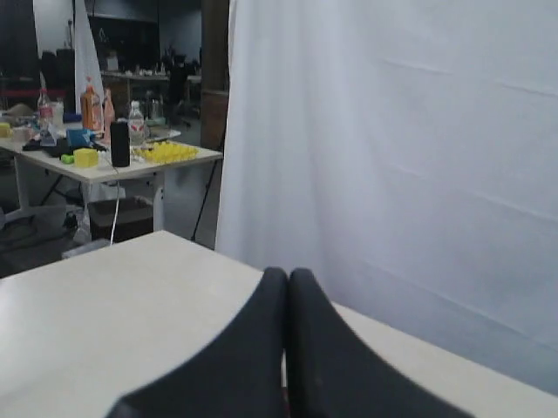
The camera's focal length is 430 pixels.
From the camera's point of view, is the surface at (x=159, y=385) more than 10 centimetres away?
no
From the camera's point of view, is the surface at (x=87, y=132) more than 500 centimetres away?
no
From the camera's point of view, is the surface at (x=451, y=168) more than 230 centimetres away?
no
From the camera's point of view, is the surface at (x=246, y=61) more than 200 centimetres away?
no
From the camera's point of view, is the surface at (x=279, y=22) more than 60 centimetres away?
yes
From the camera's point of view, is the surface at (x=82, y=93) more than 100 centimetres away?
yes
